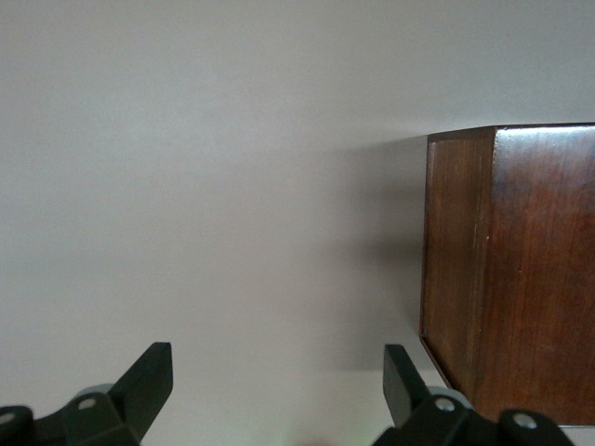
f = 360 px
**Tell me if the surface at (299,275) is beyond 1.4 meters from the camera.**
no

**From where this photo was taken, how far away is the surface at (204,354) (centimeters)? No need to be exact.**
65

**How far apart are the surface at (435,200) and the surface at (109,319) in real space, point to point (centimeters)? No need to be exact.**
59

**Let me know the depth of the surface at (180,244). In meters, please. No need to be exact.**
0.61

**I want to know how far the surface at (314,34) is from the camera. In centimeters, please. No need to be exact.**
54

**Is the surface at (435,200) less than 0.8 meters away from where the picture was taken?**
yes

